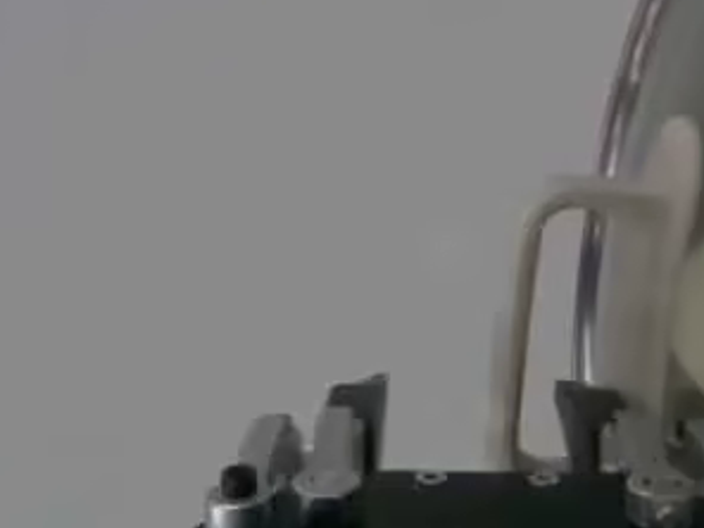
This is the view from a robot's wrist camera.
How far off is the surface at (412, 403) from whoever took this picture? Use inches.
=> It's roughly 22.6 inches from the lens.
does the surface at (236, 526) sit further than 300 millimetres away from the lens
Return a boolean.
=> False
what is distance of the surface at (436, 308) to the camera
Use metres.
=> Close to 0.551 metres.
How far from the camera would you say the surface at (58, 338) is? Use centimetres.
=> The camera is 57.8 centimetres from the surface at (58, 338).
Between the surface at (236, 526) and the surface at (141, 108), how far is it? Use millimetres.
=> Around 409 millimetres, point to point.
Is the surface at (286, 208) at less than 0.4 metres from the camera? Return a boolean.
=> False
